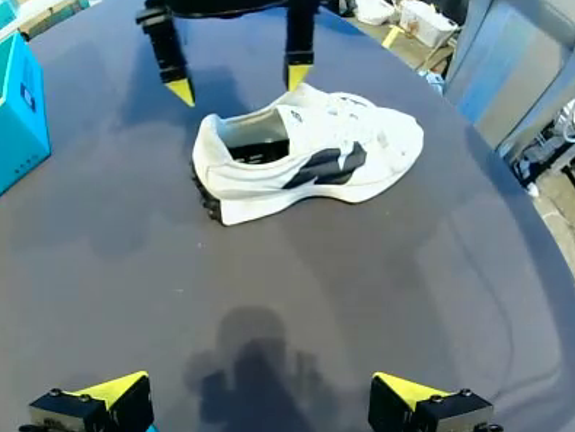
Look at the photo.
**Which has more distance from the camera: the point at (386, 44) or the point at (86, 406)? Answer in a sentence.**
Given the point at (86, 406) and the point at (386, 44), the farther one from the lens is the point at (386, 44).

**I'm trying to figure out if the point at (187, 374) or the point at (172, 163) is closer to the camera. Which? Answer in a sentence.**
Out of the point at (187, 374) and the point at (172, 163), closest to the camera is the point at (187, 374).

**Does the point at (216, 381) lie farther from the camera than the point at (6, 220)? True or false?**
false

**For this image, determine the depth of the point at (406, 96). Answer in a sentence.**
From the viewpoint of this photo, the point at (406, 96) is 47.7 cm away.

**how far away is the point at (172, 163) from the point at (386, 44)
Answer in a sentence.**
The actual distance between the point at (386, 44) and the point at (172, 163) is close to 210.5 cm.

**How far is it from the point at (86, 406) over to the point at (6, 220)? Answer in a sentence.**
As the crow flies, the point at (86, 406) to the point at (6, 220) is 47.6 cm.

